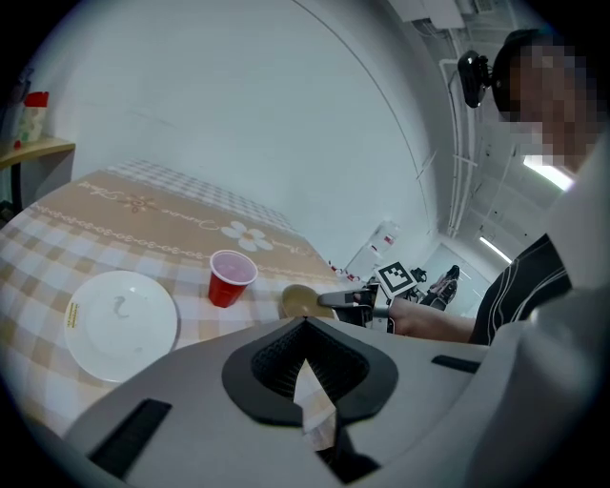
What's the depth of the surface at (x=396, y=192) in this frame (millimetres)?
1593 millimetres

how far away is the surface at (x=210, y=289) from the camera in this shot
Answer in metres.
0.200 metres

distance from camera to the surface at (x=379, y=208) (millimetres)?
1626 millimetres

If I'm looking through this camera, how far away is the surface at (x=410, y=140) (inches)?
47.9 inches

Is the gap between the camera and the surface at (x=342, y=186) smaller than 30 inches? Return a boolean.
False

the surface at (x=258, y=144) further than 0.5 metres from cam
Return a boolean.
True

